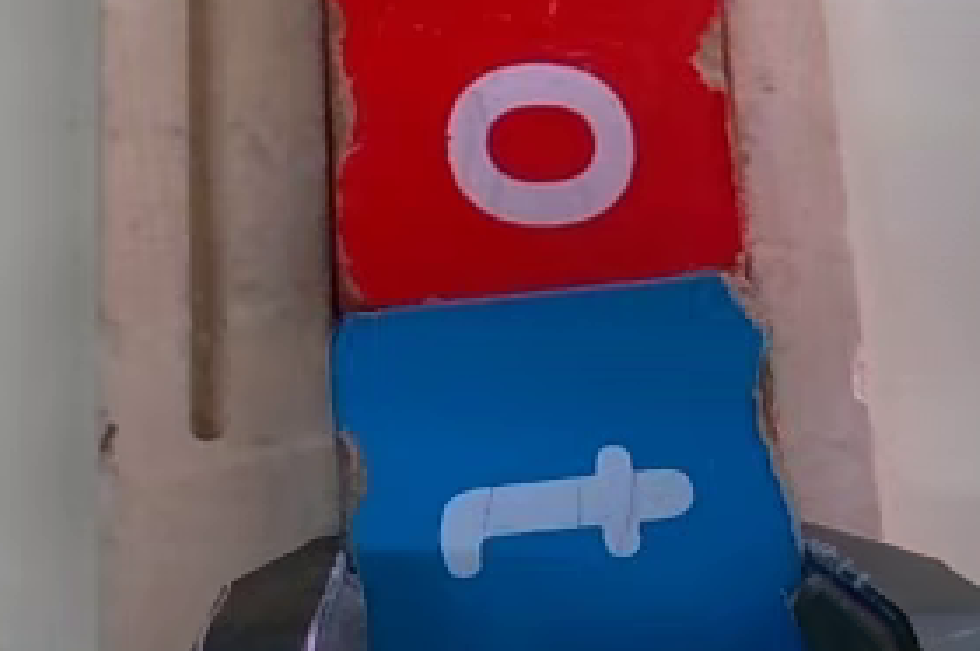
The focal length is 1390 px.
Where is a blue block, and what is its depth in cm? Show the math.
Pixel: (572, 523)
Opposite edges: (350, 539), (782, 492)
Size in the image = sqrt((782 - 350)**2 + (539 - 492)**2) = 435 px
Real size ~ 2.9 cm
Distance from the camera = focal length * real size / size in the image = 1390 * 2.9 / 435 = 9.3 cm
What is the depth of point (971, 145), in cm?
11.2
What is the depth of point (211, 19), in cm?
11.0
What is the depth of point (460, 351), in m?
0.098
